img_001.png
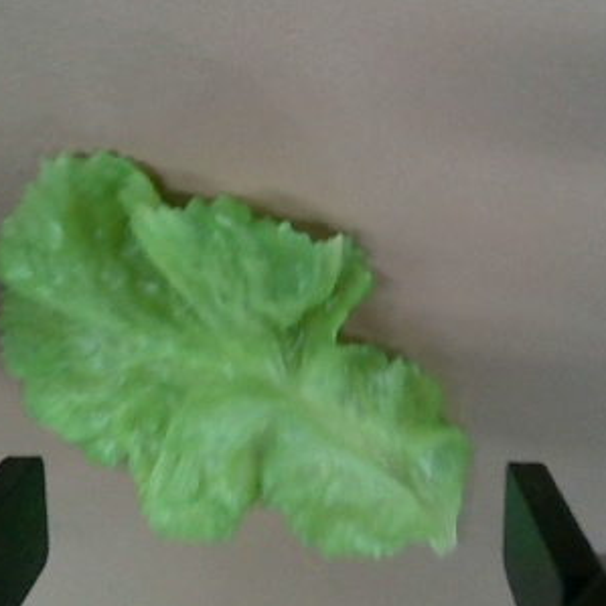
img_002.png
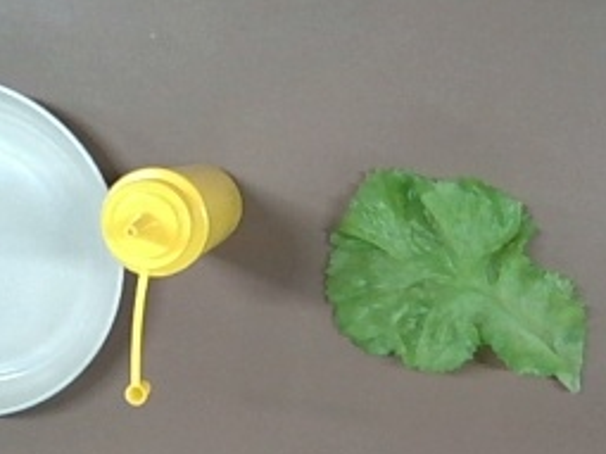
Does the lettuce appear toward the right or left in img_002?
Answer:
right
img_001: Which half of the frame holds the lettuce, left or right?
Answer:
left
